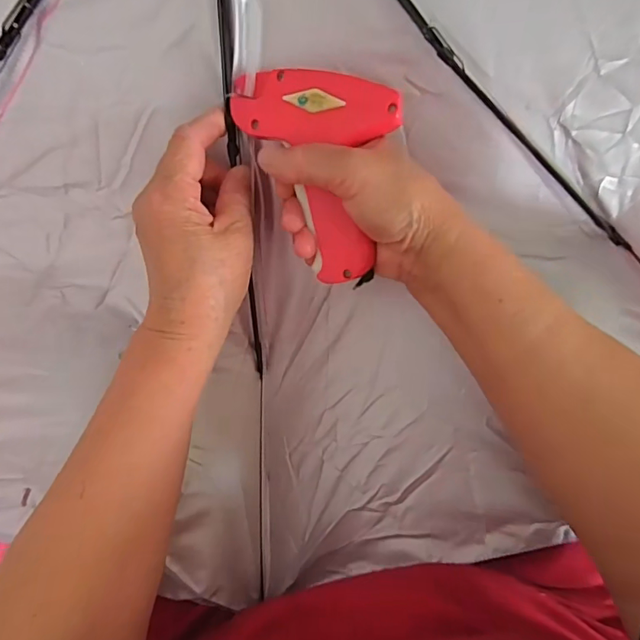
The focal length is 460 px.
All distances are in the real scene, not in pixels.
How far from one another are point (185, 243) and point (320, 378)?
0.15 metres

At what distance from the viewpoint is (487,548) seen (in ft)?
1.00

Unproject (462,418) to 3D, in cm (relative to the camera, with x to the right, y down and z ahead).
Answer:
(9.8, 6.8, 31.6)

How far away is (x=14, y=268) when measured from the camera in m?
0.33

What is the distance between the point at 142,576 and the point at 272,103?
281 mm

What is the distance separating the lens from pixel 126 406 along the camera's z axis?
0.25 m

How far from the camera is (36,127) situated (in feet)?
0.96

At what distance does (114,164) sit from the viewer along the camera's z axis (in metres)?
0.31

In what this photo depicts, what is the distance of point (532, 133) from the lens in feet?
0.93

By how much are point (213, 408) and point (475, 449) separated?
191 mm

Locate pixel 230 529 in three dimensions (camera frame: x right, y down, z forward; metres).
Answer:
(-0.067, 0.155, 0.340)

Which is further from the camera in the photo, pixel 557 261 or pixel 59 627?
pixel 557 261

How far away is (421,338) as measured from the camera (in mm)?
326

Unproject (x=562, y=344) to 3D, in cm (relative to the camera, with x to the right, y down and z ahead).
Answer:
(12.2, 1.2, 23.1)

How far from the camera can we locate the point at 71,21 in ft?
0.87

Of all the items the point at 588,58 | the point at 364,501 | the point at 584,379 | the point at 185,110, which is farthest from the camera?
the point at 364,501

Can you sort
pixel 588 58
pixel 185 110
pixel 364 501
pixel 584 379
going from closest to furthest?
1. pixel 584 379
2. pixel 588 58
3. pixel 185 110
4. pixel 364 501

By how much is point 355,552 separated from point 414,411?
0.11 m

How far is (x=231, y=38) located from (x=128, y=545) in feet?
0.96

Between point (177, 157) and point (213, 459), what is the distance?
0.701 ft

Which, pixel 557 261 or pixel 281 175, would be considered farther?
pixel 557 261

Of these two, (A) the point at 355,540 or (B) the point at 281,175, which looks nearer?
(B) the point at 281,175

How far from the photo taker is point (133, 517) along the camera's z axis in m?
0.24
